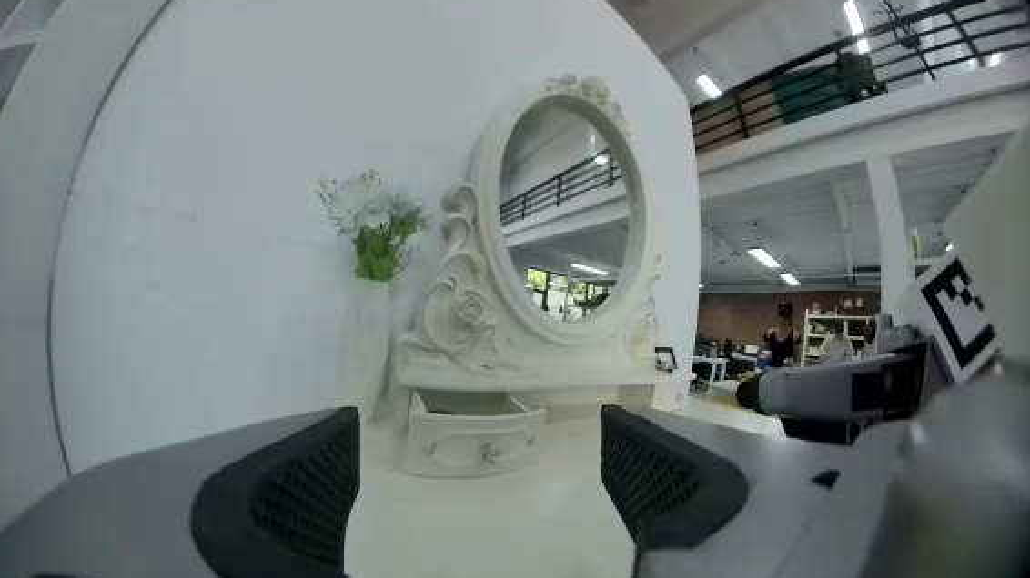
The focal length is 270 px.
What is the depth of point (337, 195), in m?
0.305
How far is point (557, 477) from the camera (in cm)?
29.2
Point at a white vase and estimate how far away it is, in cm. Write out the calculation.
Location: (368, 317)
Opposite edges: (345, 348), (389, 352)
Span in the image = sqrt((389 - 345)**2 + (352 - 348)**2) = 44 px
Actual span ~ 6.0 cm
Depth = focal length * actual span / span in the image = 270 * 6.0 / 44 = 36.8 cm
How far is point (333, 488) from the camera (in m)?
0.059
